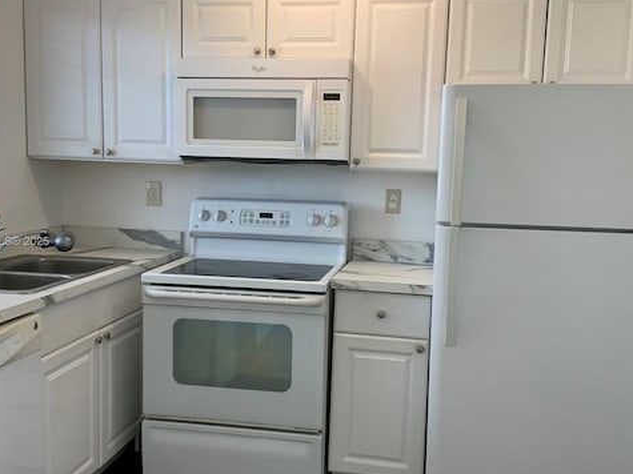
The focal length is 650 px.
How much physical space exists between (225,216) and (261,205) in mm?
176

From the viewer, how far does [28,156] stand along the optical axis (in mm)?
2879

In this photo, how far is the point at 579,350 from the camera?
7.22 feet

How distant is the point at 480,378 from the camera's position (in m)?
2.26

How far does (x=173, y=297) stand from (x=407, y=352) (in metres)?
0.91

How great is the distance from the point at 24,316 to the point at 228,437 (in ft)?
3.10

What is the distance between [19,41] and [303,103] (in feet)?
4.18

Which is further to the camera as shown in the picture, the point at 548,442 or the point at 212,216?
the point at 212,216

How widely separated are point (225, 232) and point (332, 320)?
28.0 inches

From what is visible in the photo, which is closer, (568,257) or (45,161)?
(568,257)

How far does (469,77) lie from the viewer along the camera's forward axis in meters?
2.59

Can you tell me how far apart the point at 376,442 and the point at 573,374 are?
78cm

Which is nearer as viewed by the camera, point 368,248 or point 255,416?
point 255,416

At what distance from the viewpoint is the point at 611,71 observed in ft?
8.22

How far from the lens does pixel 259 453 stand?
2.50 meters

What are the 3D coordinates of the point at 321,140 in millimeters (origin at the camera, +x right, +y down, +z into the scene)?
(21, -390, 2631)

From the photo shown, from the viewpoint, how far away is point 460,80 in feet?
8.51

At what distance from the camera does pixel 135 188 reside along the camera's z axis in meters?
3.16

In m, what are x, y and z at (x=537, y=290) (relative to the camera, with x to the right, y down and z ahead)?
(0.74, 0.18, 2.19)

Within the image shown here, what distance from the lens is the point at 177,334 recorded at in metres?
2.52

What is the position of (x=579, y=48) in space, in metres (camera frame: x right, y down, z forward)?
(1.01, -0.72, 2.51)
